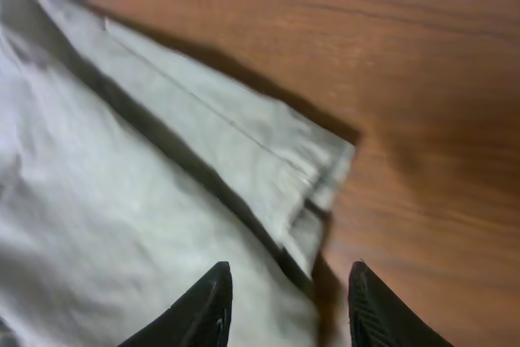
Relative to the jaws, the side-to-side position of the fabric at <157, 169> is 3.7 in left.
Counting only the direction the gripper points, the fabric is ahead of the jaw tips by 5.0 in.
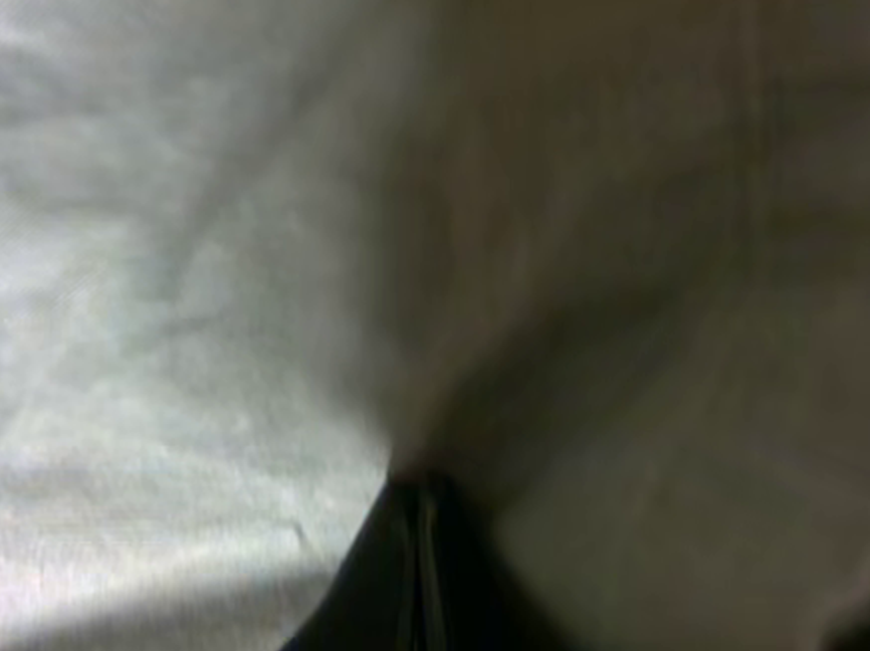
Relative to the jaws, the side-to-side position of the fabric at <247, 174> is 0.9 in left.
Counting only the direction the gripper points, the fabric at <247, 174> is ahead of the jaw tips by 0.4 in.
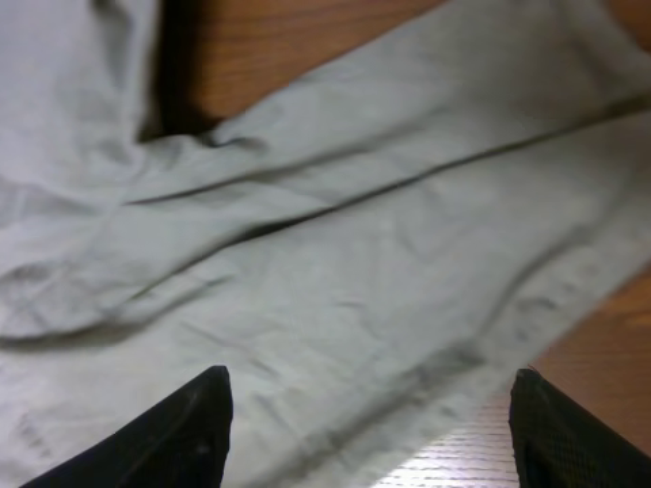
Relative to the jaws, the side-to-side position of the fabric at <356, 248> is 0.4 in left.
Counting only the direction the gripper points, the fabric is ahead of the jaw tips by 7.0 in.
